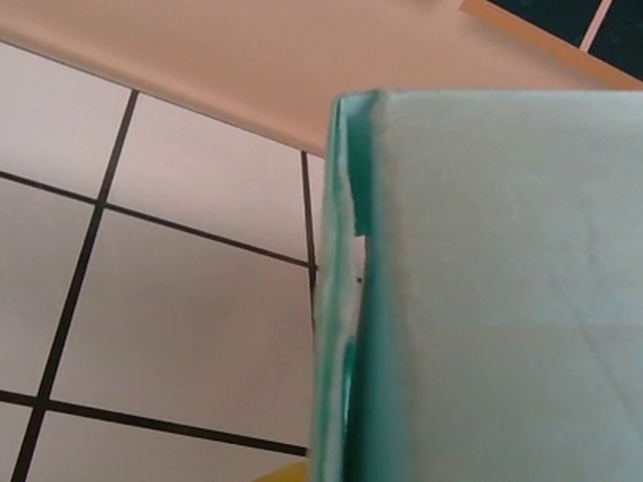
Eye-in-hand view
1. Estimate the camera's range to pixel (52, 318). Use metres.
0.218 m.
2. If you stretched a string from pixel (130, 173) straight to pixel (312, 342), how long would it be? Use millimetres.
116 mm.
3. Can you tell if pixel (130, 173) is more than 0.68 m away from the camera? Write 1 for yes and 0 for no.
0
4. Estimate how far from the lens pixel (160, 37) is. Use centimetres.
36.0 cm.
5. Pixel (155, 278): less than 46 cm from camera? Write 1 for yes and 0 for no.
1
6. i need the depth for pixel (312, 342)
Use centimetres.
26.5 cm.
